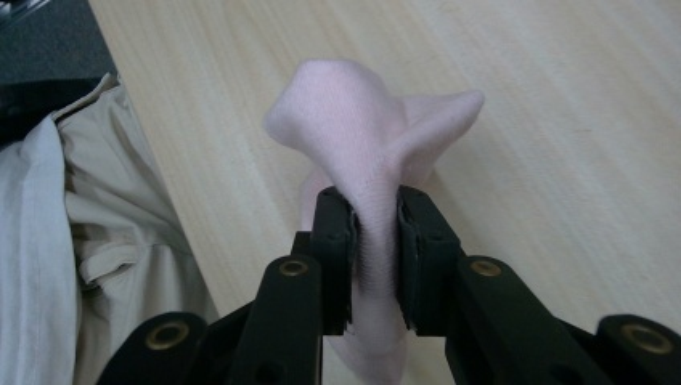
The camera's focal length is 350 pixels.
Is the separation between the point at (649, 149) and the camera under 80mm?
no
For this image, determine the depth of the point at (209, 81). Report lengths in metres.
The camera is 0.162m from the point at (209, 81).
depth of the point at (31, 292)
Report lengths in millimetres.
Roughly 200mm.
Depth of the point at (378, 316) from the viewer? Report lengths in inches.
3.5in.
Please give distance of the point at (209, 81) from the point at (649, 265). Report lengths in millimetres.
About 189mm.
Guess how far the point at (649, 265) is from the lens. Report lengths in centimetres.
11.9cm, roughly.
